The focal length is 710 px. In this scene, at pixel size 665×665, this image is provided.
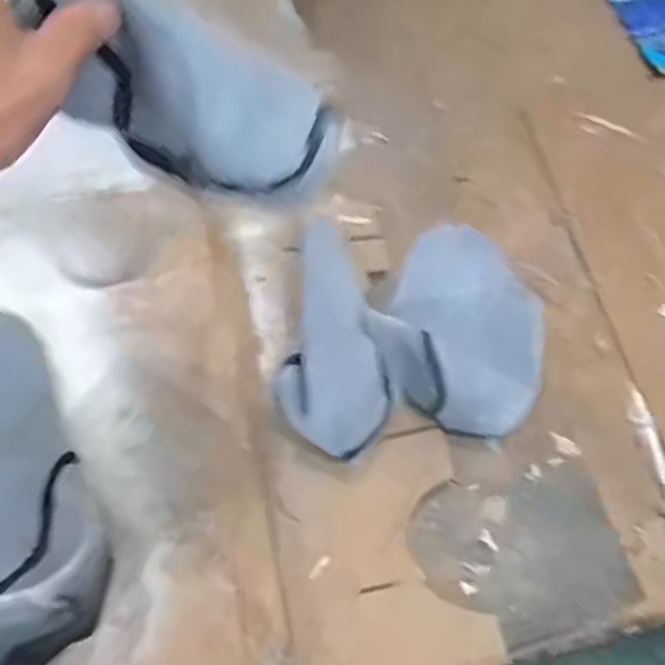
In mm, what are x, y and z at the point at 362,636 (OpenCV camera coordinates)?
(28, 280, 648)

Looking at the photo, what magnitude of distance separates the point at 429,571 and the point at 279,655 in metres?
0.162

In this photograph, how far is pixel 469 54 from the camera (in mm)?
1025

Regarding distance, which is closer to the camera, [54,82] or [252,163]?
[54,82]

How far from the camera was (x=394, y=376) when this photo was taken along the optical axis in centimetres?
72.7

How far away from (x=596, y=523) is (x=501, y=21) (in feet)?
2.410

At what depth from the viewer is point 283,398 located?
28.65 inches

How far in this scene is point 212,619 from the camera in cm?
63.7

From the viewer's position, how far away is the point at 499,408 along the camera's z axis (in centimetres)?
76.5

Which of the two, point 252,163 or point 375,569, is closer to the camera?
point 252,163

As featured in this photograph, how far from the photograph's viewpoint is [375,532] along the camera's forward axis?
68.2 centimetres

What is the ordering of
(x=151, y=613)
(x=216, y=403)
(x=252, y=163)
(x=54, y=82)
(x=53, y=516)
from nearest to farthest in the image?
(x=54, y=82) < (x=252, y=163) < (x=53, y=516) < (x=151, y=613) < (x=216, y=403)

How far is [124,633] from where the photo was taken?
2.065ft

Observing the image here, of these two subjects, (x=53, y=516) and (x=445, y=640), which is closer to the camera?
(x=53, y=516)

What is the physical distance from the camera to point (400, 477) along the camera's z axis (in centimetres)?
70.5

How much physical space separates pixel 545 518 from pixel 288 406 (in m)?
0.289

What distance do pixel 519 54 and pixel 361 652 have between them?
2.745 ft

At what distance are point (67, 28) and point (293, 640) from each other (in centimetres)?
52.9

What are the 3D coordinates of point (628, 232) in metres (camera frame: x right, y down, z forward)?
(0.374, -0.127, 0.898)

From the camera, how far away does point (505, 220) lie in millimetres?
903

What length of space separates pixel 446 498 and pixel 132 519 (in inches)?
12.09

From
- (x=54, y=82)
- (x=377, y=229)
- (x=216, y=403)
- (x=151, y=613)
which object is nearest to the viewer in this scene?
(x=54, y=82)

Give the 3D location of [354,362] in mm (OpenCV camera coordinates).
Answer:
(23, 31, 725)
